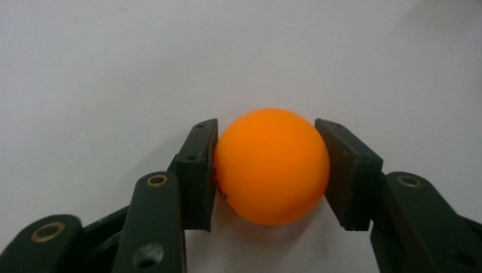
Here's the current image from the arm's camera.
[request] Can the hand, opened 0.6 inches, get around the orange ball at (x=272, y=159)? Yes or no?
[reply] no
